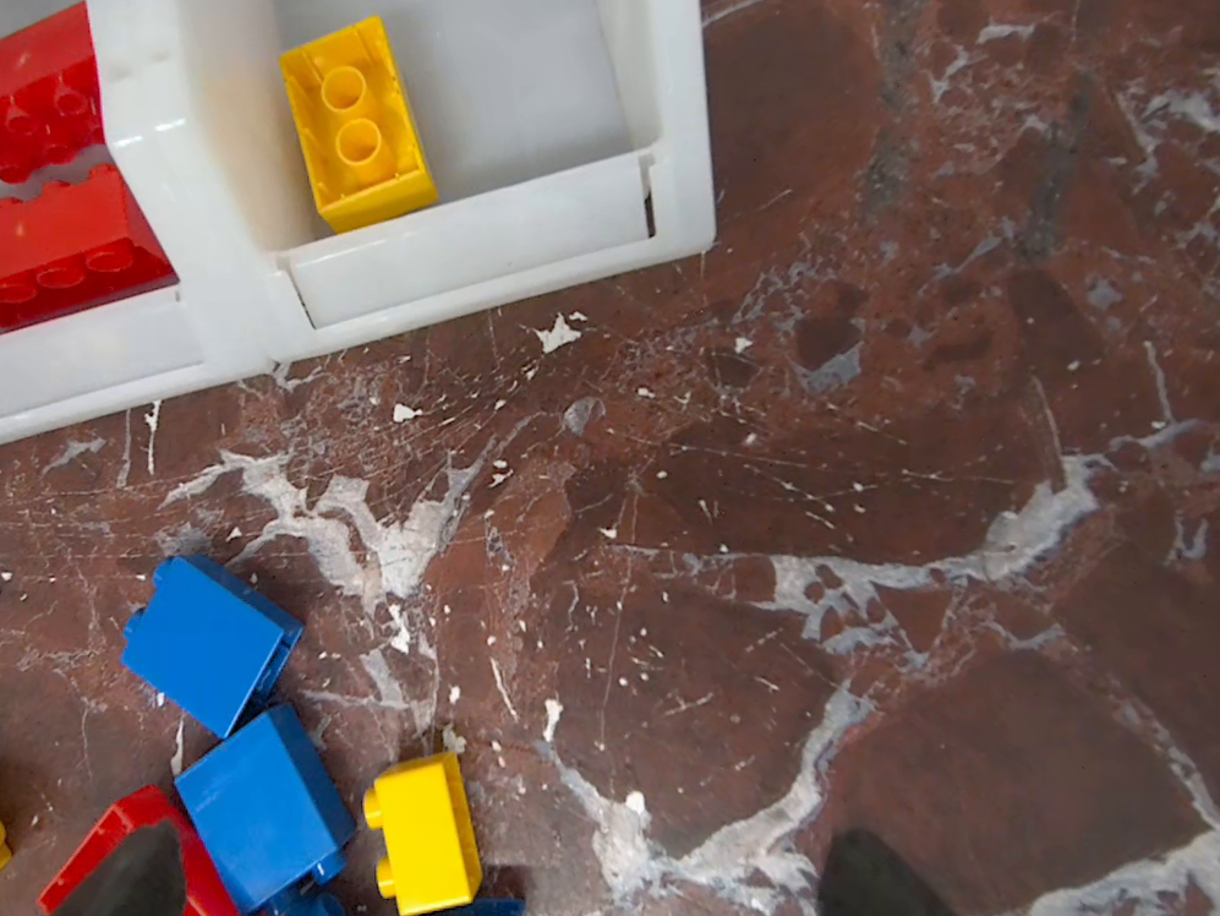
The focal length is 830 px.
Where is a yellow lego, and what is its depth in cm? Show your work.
Position in the image: (357, 123)
Endpoints: (300, 143), (408, 109)
Apparent size = sqrt((408 - 300)^2 + (143 - 109)^2) = 113 px
Real size: about 3.2 cm
Depth = focal length * real size / apparent size = 830 * 3.2 / 113 = 23.5 cm
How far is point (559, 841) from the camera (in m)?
0.221
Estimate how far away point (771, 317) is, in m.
0.233
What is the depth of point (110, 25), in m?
0.187
